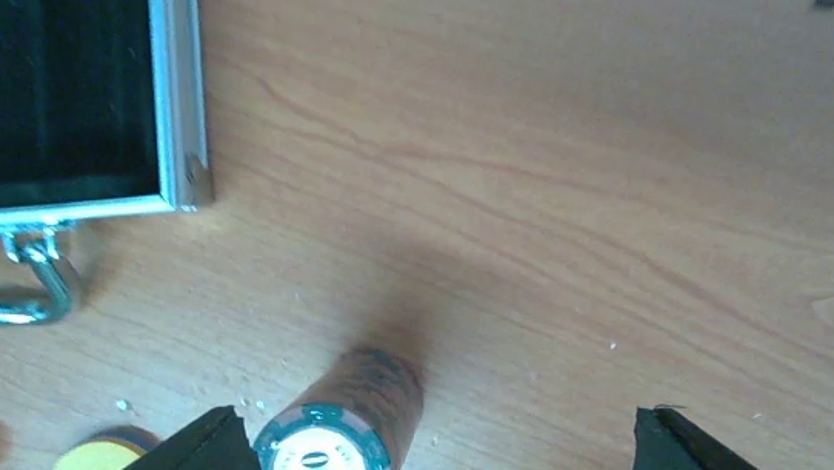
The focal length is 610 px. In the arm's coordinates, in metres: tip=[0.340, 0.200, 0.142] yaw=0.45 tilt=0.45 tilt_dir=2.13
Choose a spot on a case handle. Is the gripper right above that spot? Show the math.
Case handle: pixel (28, 247)
Spot straight below the gripper: (462, 313)
Error right in the image ≈ -0.152 m
Error up in the image ≈ 0.024 m
Image right, in the arm's axes = (cos(yaw), sin(yaw)) = (cos(0.45), sin(0.45)) = (0.900, 0.435)
Image up, in the arm's axes = (-sin(yaw), cos(yaw)) = (-0.435, 0.900)
Move = error right × image right + error up × image up = -0.152 × (0.900, 0.435) + 0.024 × (-0.435, 0.900) = (-0.147, -0.045) m
New position = tip + move = (0.340, 0.200) + (-0.147, -0.045) = (0.193, 0.155) m
Distance to move = √((-0.147)² + (-0.045)²) = 0.154 m
Lined up (within 0.02 m)? 0.154 ≥ 0.02, so no
